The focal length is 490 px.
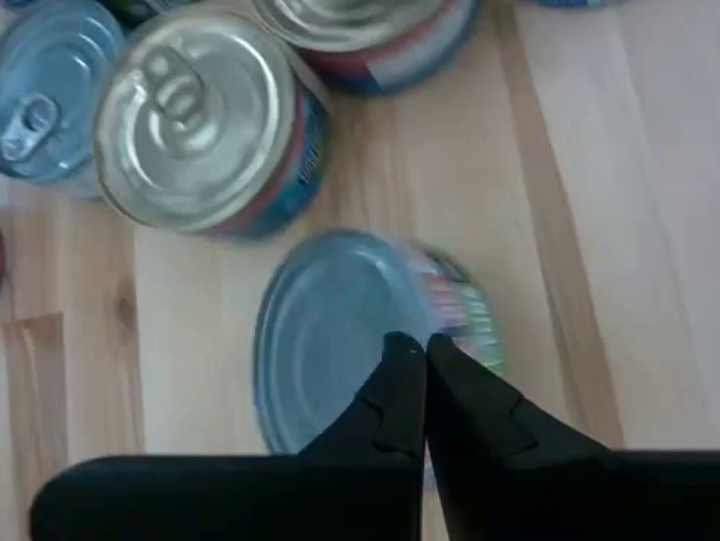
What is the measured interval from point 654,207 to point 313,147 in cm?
12.6

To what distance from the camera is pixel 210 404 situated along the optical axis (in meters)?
0.210

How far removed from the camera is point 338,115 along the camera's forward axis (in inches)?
8.22

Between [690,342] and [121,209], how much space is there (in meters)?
0.207

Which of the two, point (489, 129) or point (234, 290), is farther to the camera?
point (234, 290)

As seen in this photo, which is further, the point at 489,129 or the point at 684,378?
the point at 489,129

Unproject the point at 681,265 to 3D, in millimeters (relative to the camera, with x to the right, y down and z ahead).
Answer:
(110, -2, 163)

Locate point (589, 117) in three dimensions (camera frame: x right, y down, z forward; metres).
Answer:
(0.085, -0.057, 0.178)

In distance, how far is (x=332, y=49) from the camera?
0.166 m

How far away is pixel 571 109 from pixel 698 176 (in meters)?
0.049

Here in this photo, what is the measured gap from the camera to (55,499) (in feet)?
0.120

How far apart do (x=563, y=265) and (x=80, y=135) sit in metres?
0.203

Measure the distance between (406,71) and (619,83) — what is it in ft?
0.257

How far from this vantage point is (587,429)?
0.165 meters

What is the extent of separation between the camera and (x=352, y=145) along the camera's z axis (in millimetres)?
205

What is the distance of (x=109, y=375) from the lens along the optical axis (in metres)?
0.228

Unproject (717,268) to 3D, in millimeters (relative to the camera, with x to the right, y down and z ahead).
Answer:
(120, -1, 159)

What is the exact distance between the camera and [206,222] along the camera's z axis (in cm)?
17.2

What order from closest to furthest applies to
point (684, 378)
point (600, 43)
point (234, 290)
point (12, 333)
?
1. point (684, 378)
2. point (600, 43)
3. point (234, 290)
4. point (12, 333)

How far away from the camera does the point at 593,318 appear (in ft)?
0.555

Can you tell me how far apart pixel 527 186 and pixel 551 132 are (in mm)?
22

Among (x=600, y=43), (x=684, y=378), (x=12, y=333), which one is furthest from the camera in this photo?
(x=12, y=333)

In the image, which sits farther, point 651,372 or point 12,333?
point 12,333
